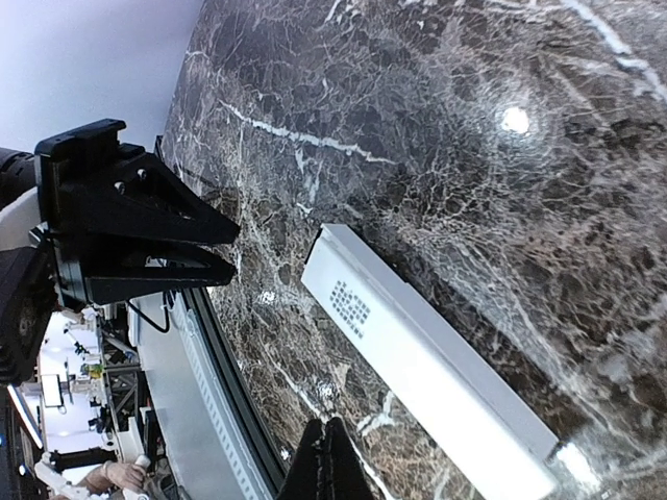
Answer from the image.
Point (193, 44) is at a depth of 19.5 inches.
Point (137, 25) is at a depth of 18.8 inches.
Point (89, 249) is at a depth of 6.0 inches.
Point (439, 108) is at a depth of 6.0 inches.
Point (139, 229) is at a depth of 5.8 inches.
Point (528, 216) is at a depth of 4.8 inches.
